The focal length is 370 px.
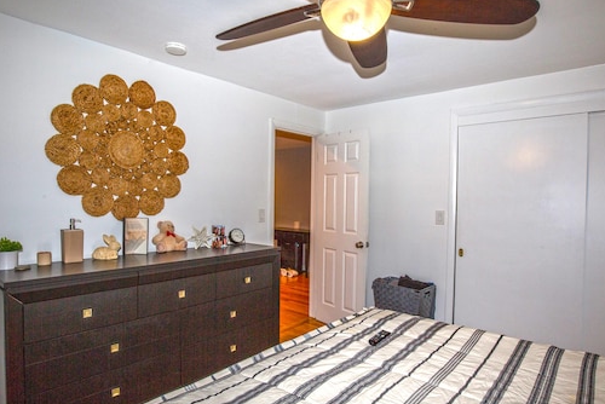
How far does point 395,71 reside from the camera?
2767 mm

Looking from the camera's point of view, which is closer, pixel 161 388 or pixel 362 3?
pixel 362 3

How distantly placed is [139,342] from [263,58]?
1.96 metres

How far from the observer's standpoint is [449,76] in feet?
9.42

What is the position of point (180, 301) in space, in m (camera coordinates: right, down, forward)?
(-0.75, 0.62, 2.25)

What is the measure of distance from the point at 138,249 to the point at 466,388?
208 centimetres

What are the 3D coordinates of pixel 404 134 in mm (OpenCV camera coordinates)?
(981, -641, 3513)

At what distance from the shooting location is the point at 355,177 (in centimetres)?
363

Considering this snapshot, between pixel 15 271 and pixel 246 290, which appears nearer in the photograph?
pixel 15 271

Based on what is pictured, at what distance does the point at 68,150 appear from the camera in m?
2.19

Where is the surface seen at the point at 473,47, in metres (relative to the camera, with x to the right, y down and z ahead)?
(1.07, -0.96, 2.30)

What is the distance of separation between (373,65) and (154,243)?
1.85 metres

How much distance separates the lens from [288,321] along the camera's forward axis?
389 cm

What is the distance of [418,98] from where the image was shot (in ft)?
11.2

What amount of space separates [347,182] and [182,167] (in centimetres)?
165

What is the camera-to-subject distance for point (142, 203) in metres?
2.56

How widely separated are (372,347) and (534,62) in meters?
2.27

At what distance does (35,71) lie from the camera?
2.09 m

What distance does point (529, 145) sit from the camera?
287cm

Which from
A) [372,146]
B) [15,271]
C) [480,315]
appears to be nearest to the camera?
[15,271]

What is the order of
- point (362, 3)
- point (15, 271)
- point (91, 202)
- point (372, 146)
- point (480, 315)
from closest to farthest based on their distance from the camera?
point (362, 3) → point (15, 271) → point (91, 202) → point (480, 315) → point (372, 146)

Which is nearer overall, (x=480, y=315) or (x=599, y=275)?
(x=599, y=275)

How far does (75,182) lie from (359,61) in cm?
180
